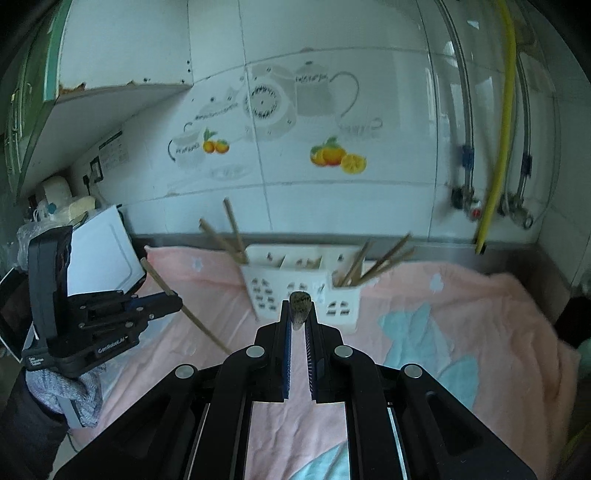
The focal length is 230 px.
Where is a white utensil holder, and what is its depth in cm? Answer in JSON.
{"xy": [277, 270], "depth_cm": 33.0}
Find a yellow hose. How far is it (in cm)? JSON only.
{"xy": [481, 235], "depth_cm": 34.6}
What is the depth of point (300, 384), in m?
0.303
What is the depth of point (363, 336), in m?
0.366
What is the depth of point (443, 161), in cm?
31.6
